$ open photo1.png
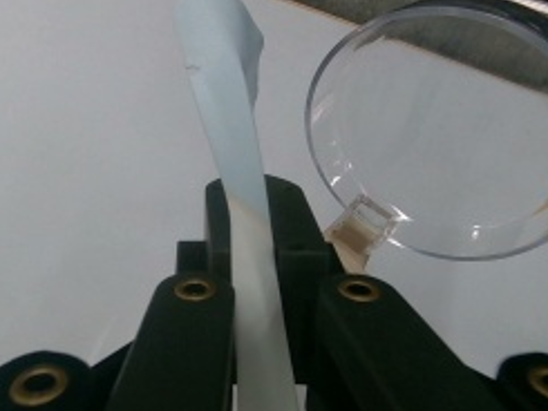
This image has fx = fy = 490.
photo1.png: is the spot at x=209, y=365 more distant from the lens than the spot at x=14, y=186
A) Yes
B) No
B) No
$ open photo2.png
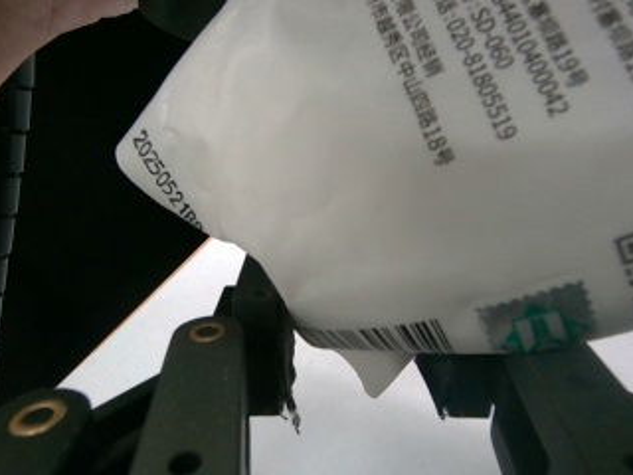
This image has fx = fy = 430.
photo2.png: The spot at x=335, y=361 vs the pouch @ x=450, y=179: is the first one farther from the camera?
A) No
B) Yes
B) Yes
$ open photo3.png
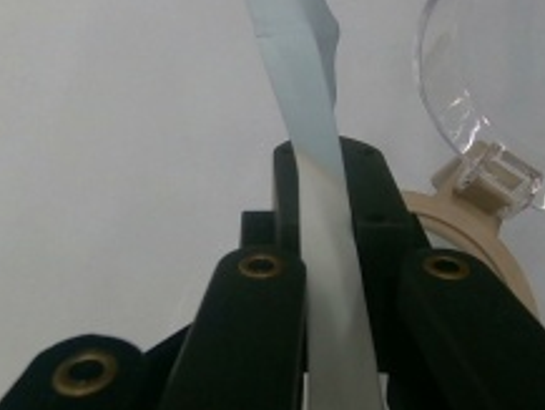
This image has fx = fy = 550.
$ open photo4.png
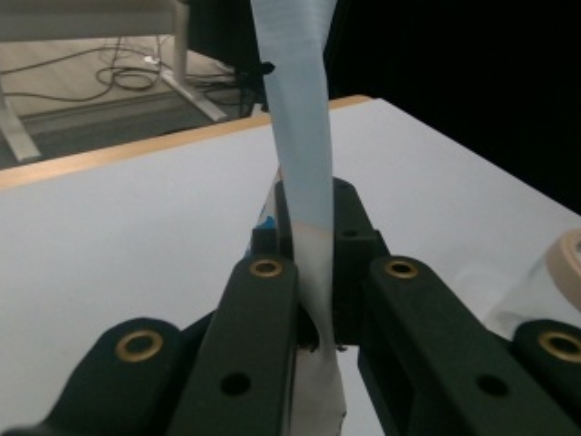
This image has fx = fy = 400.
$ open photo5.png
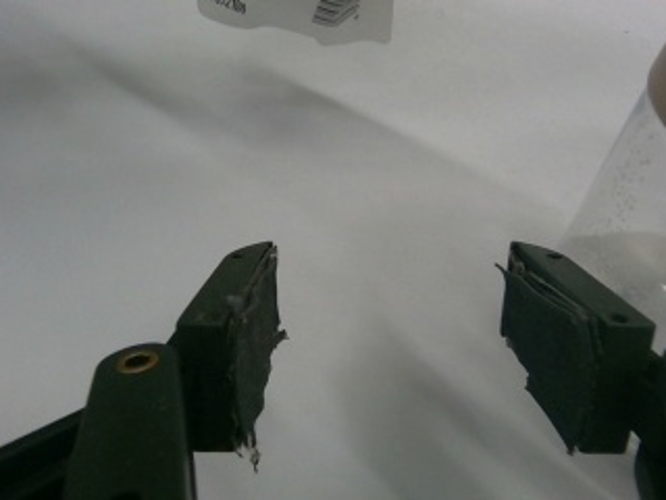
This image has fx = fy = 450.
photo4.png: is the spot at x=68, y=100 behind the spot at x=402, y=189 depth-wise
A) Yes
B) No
A) Yes
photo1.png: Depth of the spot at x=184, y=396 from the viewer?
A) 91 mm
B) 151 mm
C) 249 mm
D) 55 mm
D) 55 mm
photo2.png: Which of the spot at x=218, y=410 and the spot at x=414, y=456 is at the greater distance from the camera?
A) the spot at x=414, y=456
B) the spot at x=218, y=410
A) the spot at x=414, y=456
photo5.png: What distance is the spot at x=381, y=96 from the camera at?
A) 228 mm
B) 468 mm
A) 228 mm
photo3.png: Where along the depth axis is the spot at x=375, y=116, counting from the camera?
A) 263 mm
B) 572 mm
A) 263 mm
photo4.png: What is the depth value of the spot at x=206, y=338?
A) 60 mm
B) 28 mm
A) 60 mm
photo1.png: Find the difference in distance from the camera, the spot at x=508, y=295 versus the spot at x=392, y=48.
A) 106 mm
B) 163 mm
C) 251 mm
B) 163 mm
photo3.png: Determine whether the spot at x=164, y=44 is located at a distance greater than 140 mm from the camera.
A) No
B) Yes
B) Yes
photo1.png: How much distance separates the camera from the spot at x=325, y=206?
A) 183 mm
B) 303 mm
B) 303 mm
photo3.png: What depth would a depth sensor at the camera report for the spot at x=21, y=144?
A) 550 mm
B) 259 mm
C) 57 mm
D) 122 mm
B) 259 mm
